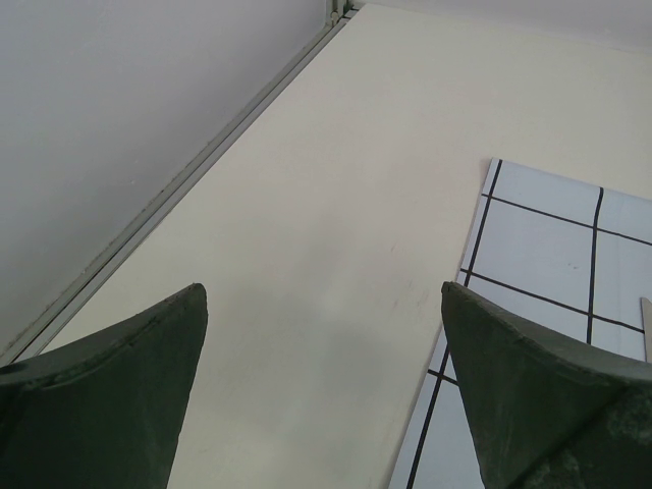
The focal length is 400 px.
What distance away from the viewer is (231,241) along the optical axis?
31.0 cm

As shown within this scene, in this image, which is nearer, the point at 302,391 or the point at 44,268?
the point at 302,391

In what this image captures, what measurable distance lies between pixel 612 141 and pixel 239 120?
385 millimetres

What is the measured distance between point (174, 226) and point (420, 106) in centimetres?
27.3

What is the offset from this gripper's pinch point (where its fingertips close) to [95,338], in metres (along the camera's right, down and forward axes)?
(-0.054, 0.004, -0.055)

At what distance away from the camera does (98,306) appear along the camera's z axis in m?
0.278

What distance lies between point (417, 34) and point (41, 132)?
0.439 metres

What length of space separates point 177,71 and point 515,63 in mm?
379

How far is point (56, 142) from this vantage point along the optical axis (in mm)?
277

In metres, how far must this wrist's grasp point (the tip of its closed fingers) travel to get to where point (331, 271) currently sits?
0.144

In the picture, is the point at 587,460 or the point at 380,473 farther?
the point at 380,473

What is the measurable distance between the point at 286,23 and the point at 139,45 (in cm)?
23.6

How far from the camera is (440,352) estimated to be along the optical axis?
25.5 centimetres

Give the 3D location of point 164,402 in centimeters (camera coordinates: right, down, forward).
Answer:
(-4.6, 4.4, 11.1)

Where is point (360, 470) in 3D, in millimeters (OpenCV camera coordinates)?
(17, 123, 216)

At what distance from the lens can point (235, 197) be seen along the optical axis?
0.339 meters

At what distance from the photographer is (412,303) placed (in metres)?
0.277

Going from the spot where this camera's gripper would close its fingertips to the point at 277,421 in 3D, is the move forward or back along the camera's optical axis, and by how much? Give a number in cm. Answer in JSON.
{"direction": "forward", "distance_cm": 8.2}

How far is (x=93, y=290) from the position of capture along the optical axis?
0.286 metres

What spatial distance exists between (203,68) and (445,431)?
1.230 ft

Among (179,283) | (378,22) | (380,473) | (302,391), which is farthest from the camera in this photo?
(378,22)

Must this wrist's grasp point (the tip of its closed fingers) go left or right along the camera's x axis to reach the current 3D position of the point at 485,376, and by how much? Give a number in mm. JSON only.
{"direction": "right", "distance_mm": 46}

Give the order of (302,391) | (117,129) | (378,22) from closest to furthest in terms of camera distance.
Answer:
(302,391)
(117,129)
(378,22)

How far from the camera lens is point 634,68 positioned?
45.7cm

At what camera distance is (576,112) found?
40.8 cm

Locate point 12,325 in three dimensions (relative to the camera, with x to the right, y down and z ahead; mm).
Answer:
(-236, 60, 292)

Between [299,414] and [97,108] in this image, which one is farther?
[97,108]
